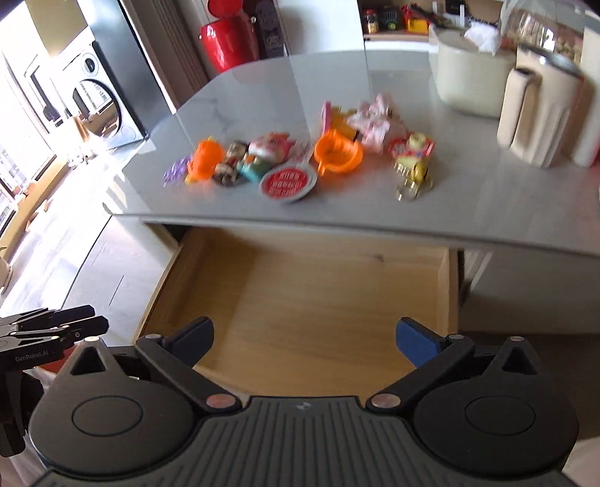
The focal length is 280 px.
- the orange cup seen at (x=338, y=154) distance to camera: 0.295 m
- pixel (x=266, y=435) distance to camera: 0.045 m
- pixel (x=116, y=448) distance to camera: 0.036 m
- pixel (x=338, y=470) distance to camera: 0.037 m
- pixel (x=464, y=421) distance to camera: 0.042 m
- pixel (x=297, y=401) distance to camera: 0.055 m
